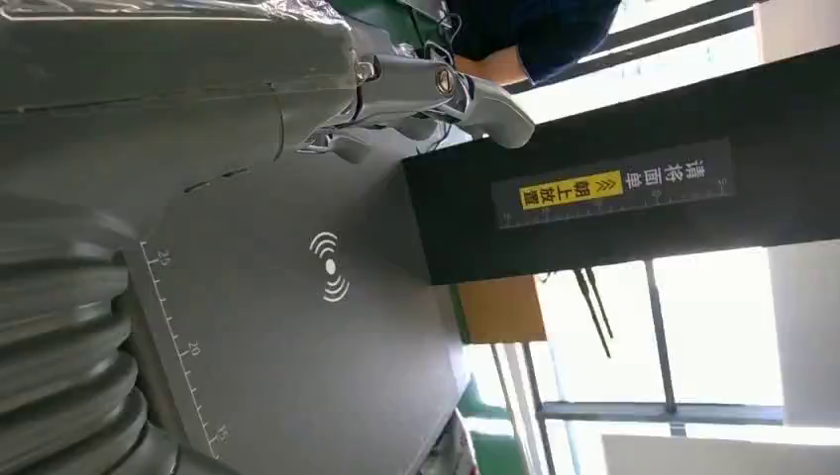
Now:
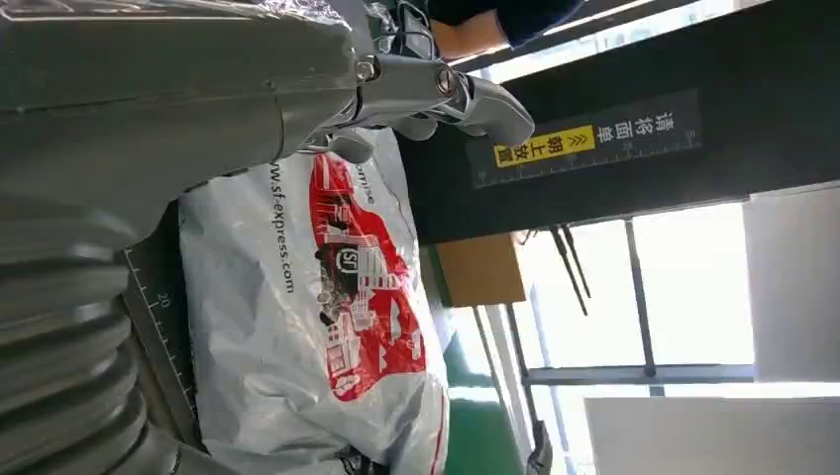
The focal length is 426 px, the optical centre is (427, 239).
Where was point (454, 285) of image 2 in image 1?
[473, 322]
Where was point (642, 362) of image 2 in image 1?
[662, 399]
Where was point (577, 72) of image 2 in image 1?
[605, 118]
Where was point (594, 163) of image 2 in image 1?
[622, 209]
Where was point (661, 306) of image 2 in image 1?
[681, 341]
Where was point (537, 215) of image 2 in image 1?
[561, 256]
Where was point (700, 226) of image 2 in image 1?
[722, 260]
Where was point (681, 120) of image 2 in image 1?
[712, 168]
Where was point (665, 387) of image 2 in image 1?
[686, 427]
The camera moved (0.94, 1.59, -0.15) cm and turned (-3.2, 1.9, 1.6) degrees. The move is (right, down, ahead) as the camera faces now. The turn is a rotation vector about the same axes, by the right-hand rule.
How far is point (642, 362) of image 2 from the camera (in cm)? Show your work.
Same point in image 1: (662, 399)
Lens distortion: small
Corrected for the turn = (662, 399) rotated by (3.2, -1.9, -1.6) degrees = (644, 364)
Shift in x = 644 − 642 = 2 px, too small to triangulate
Depth by eye ≈ 312.8 cm
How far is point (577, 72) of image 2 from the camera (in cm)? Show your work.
Same point in image 1: (605, 118)
Lens distortion: small
Corrected for the turn = (605, 118) rotated by (3.2, -1.9, -1.6) degrees = (588, 89)
Shift in y = 89 − 72 = 17 px
Pixels from centre = 89 − 239 = -150 px
Depth = (focal length × move down − pixels from centre × move ahead) ÷ shift = (426 × 1.59 − (-150) × (-0.15)) ÷ 17 = (677.34 − 22.5) ÷ 17 = 654.84 ÷ 17 = 38.5 cm
